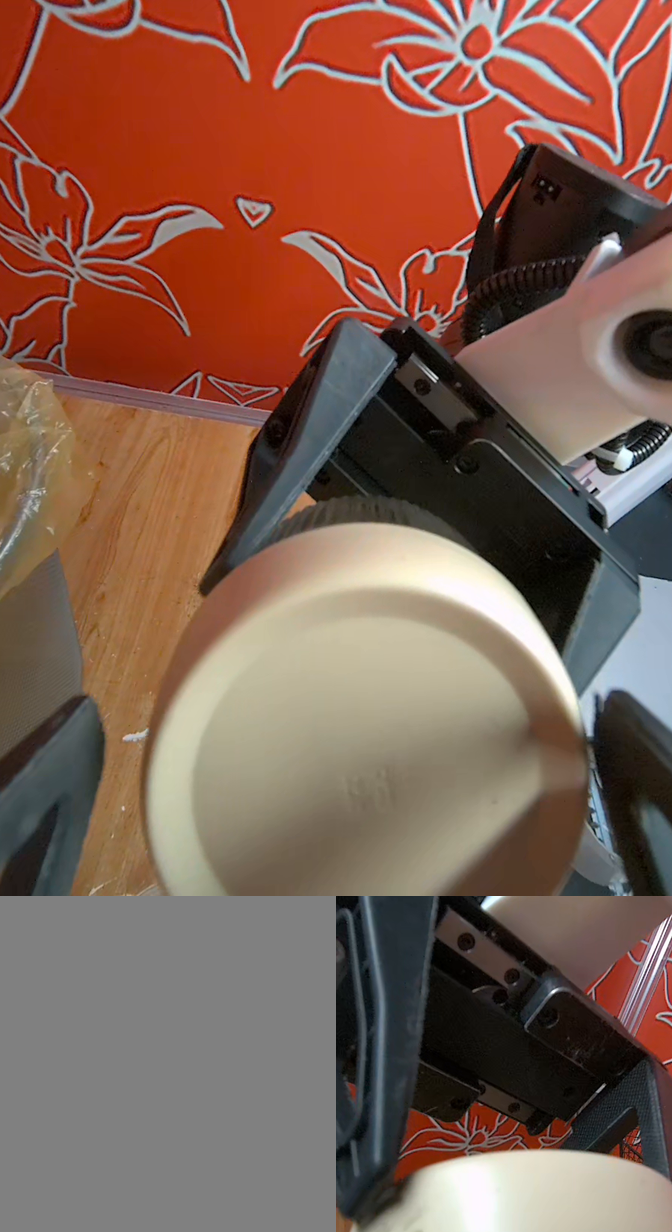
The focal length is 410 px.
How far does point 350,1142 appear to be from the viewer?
8.8cm

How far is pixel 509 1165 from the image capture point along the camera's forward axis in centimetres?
7.4

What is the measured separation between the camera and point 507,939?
0.479ft

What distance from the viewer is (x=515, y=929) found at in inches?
5.83

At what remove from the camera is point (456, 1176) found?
7.6 centimetres

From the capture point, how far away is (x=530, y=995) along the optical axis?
151 millimetres

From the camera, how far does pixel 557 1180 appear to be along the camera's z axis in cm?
7.2
